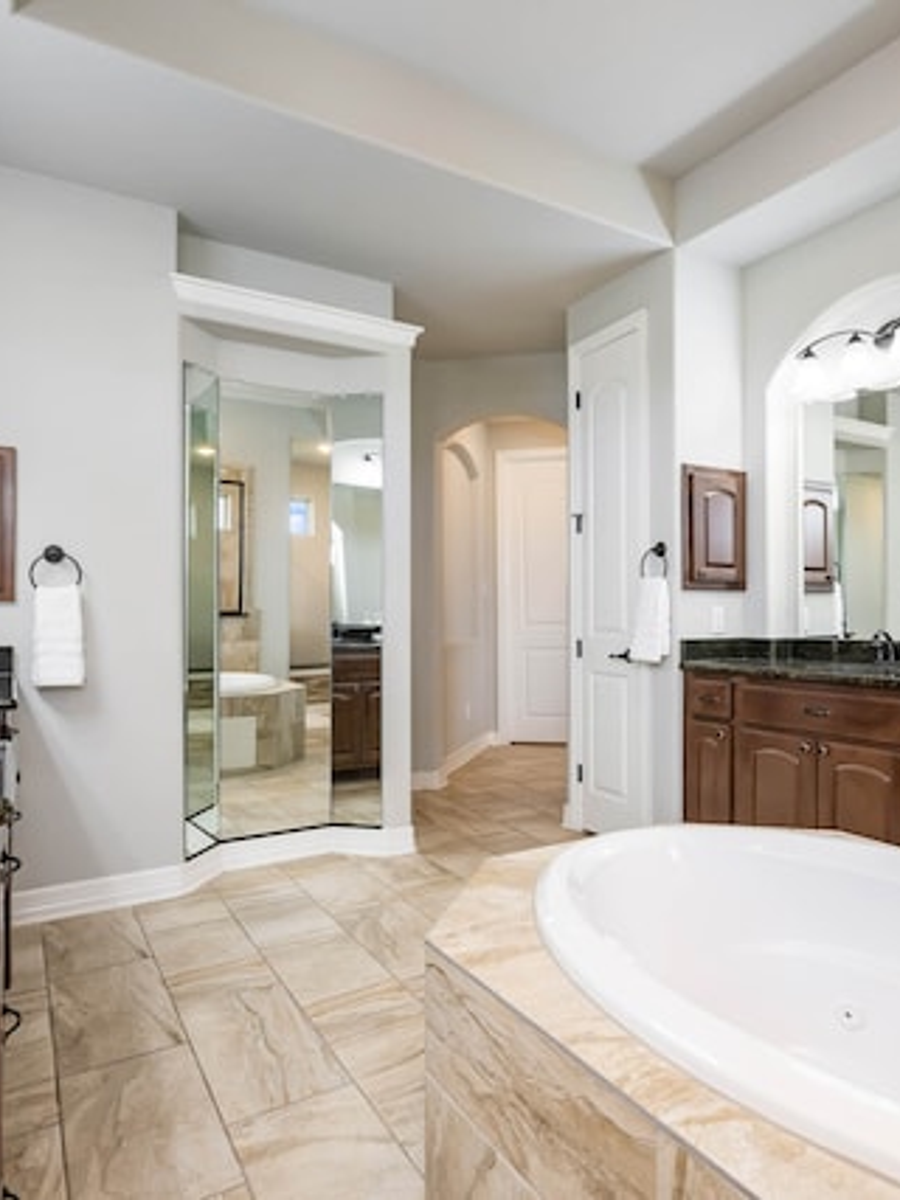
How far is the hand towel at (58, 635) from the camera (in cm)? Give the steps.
Edges: (57, 585), (57, 688)
True span ≈ 36.0 cm
Apparent span = 688 - 585 = 103 px
Focal length ≈ 790 px
Distance from the camera = focal length · true span / apparent span = 790 · 36.0 / 103 = 276.1 cm
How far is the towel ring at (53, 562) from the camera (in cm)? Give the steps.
Edges: (27, 570), (83, 570)
True span ≈ 20.0 cm
Apparent span = 83 - 27 = 56 px
Distance from the camera = focal length · true span / apparent span = 790 · 20.0 / 56 = 282.1 cm
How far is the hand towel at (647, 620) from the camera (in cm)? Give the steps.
Edges: (658, 576), (648, 664)
True span ≈ 39.5 cm
Apparent span = √((658 - 648)² + (664 - 576)²) = 89 px
Distance from the camera = focal length · true span / apparent span = 790 · 39.5 / 89 = 350.6 cm
